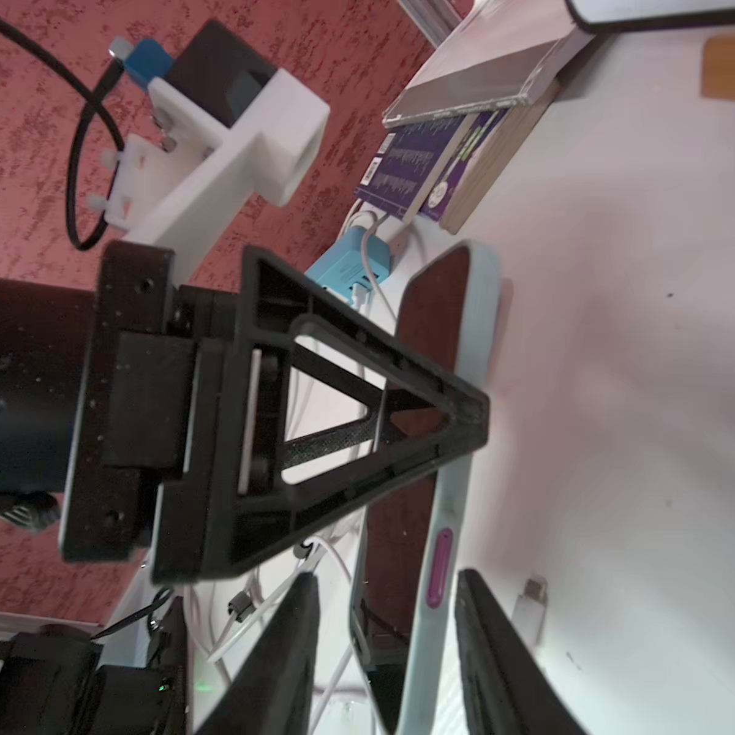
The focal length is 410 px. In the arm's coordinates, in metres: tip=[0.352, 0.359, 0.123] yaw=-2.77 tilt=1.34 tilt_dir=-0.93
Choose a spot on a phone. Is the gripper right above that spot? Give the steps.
Phone: at (403, 580)
Where the gripper would land: (608, 665)
Error right in the picture ≈ -0.025 m
Error up in the picture ≈ 0.016 m
Picture right, in the arm's axes = (cos(yaw), sin(yaw)) = (cos(-2.77), sin(-2.77)) = (-0.932, -0.363)
Picture up, in the arm's axes = (-sin(yaw), cos(yaw)) = (0.363, -0.932)
Move = error right × picture right + error up × picture up = -0.025 × (-0.932, -0.363) + 0.016 × (0.363, -0.932) = (0.029, -0.006) m
Target = tip + move = (0.352, 0.359) + (0.029, -0.006) = (0.381, 0.353) m
Length of the move = √(0.029² + (-0.006)²) = 0.030 m
Lined up (within 0.02 m)? 0.030 ≥ 0.02, so no
